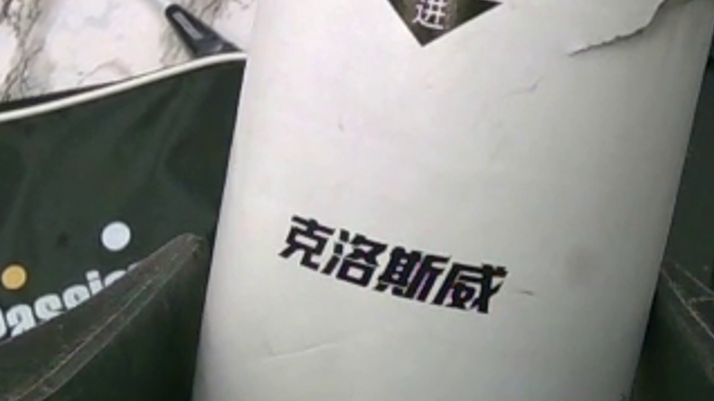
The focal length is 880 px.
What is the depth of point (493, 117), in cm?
9.3
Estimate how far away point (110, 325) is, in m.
0.106
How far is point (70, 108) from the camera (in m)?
0.347
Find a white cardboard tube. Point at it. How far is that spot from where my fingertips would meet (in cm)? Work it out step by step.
Where the fingertips would meet: pixel (420, 267), depth ≈ 14.9 cm
White cardboard tube: pixel (475, 79), depth ≈ 9.2 cm
Ahead = object depth - fingertip depth = 9.2 - 14.9 = -5.7 cm
Right of the fingertips ≈ 0.8 cm
Down from the fingertips ≈ -2.7 cm
Total distance = sqrt(ahead^2 + right^2 + down^2) = sqrt((-5.7)^2 + 0.8^2 + (-2.7)^2) = 6.4 cm
